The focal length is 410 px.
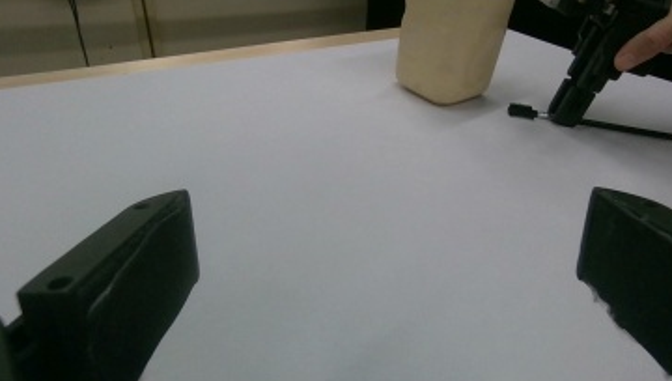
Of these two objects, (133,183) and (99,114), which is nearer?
(133,183)

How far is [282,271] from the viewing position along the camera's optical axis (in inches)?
8.61

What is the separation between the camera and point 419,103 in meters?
0.406

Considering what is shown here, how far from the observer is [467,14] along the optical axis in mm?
344

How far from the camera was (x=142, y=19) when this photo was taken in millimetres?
1353

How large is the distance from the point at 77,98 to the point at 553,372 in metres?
0.408

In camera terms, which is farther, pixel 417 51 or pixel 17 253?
pixel 417 51

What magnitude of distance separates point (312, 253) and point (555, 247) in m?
0.151

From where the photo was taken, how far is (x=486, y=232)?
25.5 centimetres

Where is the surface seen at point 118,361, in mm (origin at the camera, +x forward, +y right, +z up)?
(63, -33, -26)

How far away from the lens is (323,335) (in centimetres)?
19.0

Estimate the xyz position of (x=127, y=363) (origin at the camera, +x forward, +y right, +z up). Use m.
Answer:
(0.065, -0.033, -0.027)

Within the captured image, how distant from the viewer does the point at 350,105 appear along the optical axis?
1.278 ft

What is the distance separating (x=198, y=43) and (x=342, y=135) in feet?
4.514

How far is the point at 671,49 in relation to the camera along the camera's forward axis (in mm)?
323

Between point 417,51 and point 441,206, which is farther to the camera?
point 417,51

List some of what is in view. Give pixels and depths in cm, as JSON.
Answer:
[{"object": "cup", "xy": [454, 38], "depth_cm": 35.7}, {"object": "brush", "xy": [605, 127], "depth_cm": 38.8}]

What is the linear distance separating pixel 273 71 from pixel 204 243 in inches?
10.48
